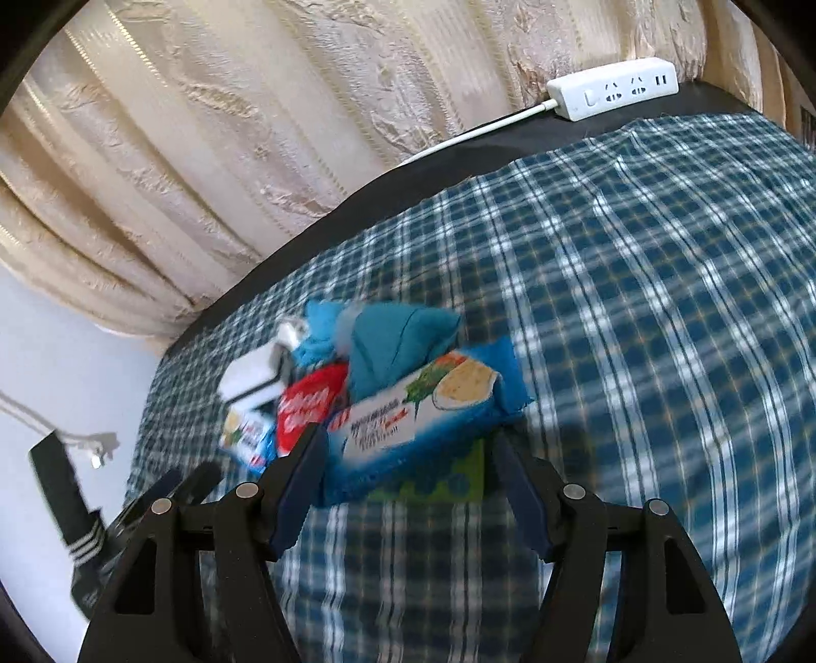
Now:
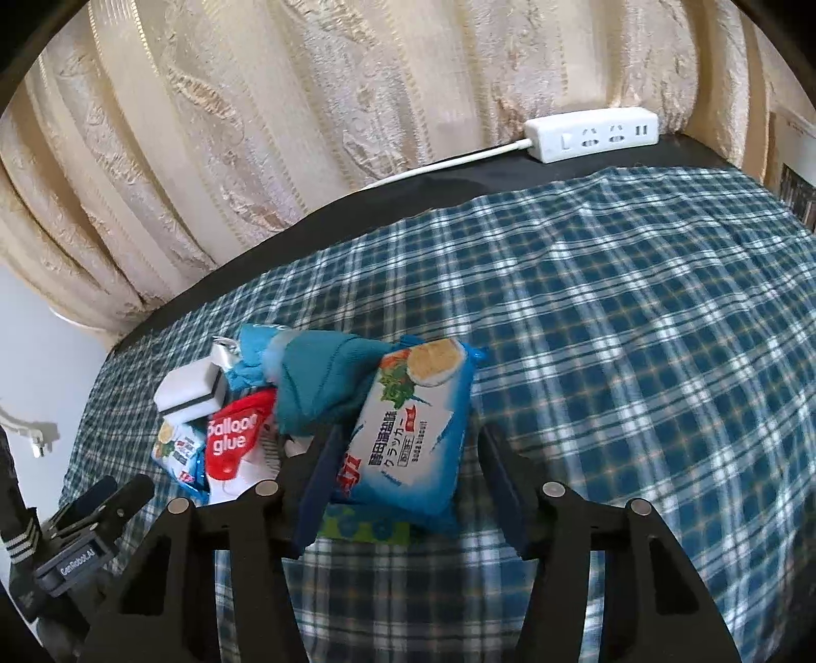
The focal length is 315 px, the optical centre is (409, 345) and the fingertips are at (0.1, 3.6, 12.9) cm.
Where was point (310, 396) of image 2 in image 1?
[384, 362]
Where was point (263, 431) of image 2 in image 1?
[335, 406]
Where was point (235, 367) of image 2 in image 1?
[303, 343]
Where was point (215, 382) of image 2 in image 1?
[280, 365]
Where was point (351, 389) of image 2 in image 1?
[425, 354]
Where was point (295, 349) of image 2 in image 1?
[364, 320]
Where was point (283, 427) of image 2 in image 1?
[356, 397]
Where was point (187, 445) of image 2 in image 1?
[256, 430]
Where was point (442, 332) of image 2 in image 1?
[499, 294]
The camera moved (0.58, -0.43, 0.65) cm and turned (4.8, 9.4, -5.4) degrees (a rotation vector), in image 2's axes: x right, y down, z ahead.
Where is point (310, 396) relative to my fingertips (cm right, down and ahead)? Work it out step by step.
Match in image 1: (384, 362)
Lens distortion: too large to triangulate
Estimated depth ≈ 13.4 cm
Right of the camera ≈ -4.4 cm
Down from the camera ≈ 2.2 cm
Offset = (right, down, depth) − fingertips = (-4.4, 2.2, 13.4) − (0.1, 3.6, 12.9) = (-4.5, -1.4, 0.5) cm
Between the fingers? maybe
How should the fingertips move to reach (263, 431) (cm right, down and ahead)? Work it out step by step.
Match in image 1: (335, 406)
Lens distortion: too large to triangulate
Estimated depth ≈ 15.0 cm
Right of the camera ≈ -7.7 cm
Down from the camera ≈ 4.6 cm
Offset = (right, down, depth) − fingertips = (-7.7, 4.6, 15.0) − (0.1, 3.6, 12.9) = (-7.8, 1.0, 2.1) cm
Between the fingers? no
